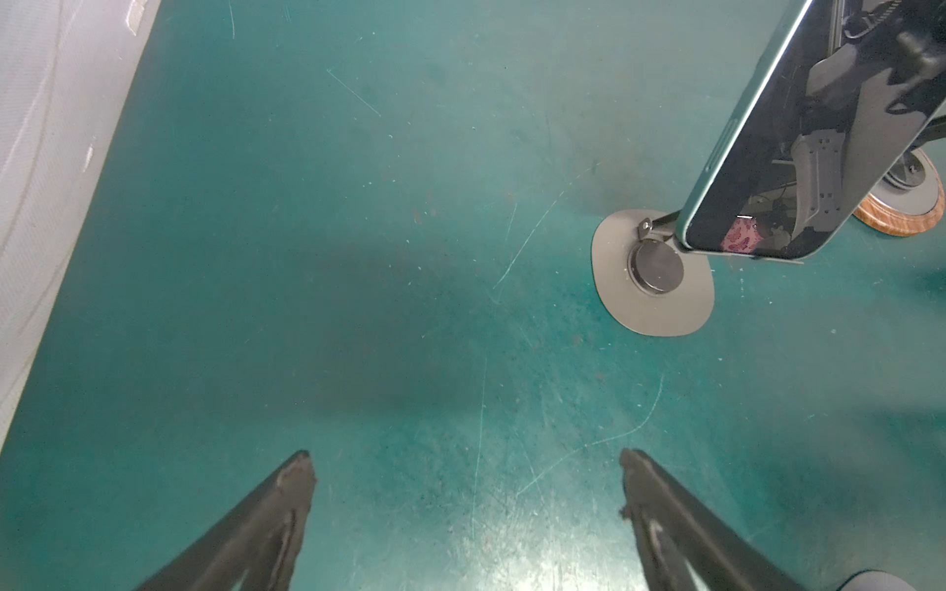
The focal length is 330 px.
[request] Horizontally in the photo, is the path from the gray stand @ (652, 279) to the phone to the right or to the left?
[reply] right
[request] In the picture, does the path from the phone to the gray stand @ (652, 279) go down or up?
[reply] down
[request] Would carrying the gray stand @ (652, 279) to the phone move it farther from the camera or closer to the camera?
[reply] closer
